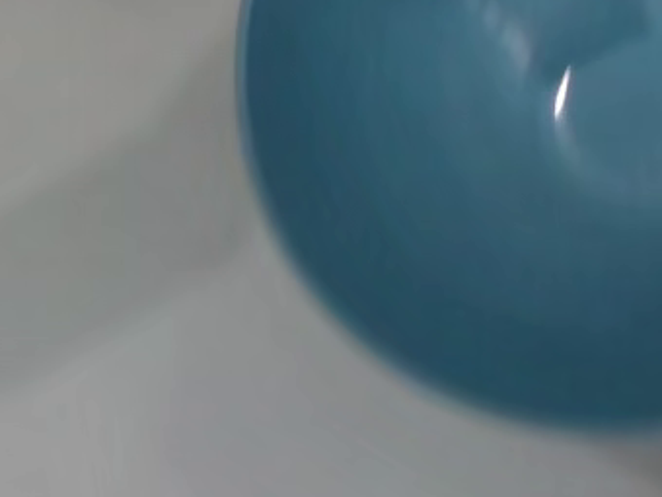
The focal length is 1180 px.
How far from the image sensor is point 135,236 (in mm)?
365

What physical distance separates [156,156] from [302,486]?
0.402 ft

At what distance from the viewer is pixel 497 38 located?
29.6cm

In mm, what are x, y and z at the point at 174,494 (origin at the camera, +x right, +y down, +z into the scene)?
(-43, 67, 321)

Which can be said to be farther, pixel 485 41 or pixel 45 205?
pixel 45 205

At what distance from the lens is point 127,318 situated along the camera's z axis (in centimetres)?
35.2

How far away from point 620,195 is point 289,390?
0.349 feet

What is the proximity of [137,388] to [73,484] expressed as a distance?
0.03 metres

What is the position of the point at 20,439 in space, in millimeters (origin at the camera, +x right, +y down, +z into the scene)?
(-90, 55, 340)

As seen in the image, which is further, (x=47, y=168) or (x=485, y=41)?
(x=47, y=168)

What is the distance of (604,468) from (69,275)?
0.557 ft

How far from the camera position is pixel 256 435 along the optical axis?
324mm

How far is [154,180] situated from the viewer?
14.71 inches

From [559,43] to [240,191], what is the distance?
113 mm

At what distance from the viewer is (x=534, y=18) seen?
0.30 meters

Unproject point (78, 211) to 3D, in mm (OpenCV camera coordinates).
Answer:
(-80, -12, 375)

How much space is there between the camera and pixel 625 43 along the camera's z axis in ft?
0.97

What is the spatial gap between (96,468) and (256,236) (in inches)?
3.24

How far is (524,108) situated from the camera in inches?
11.64

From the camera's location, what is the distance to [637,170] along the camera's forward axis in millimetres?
285
